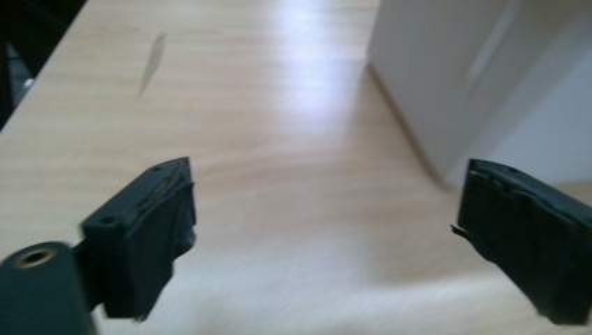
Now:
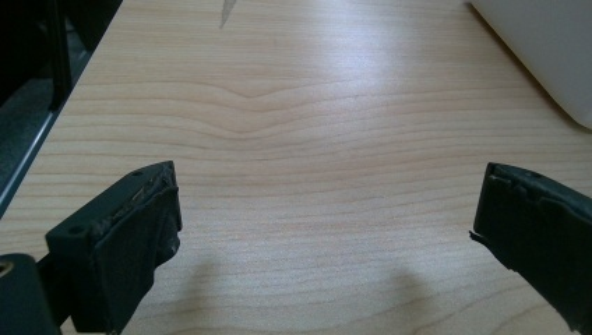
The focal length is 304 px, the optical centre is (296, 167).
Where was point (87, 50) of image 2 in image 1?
[33, 79]
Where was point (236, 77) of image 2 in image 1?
[147, 147]
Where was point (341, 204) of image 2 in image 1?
[227, 270]
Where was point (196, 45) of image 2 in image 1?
[112, 114]
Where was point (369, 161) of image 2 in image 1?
[259, 226]
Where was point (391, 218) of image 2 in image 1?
[271, 280]
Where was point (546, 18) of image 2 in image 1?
[415, 93]
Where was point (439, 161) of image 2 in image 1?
[321, 222]
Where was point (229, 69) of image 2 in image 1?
[142, 138]
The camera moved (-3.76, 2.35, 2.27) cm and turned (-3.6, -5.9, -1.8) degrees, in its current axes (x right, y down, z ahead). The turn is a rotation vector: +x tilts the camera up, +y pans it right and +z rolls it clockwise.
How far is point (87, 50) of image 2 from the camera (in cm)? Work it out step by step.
Match in image 1: (33, 79)
Lens distortion: small
Without the rotation = (33, 79) rotated by (3.6, 5.9, 1.8) degrees = (82, 58)
Parallax in y = 58 - 50 = 8 px, too small to triangulate
Depth ≈ 126.3 cm
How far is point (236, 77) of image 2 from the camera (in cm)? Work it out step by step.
Match in image 1: (147, 147)
Lens distortion: small
Without the rotation = (147, 147) rotated by (3.6, 5.9, 1.8) degrees = (184, 125)
Parallax in x = 184 - 236 = -52 px
Pixels from centre = 184 - 296 = -112 px
Depth = (focal length · move right - pixels from centre · move ahead) / parallax = (304 · (-3.76) - (-112) · 2.27) / (-52) = (-1143.04 - (-254.24)) / (-52) = -888.8 / (-52) = 17.1 cm
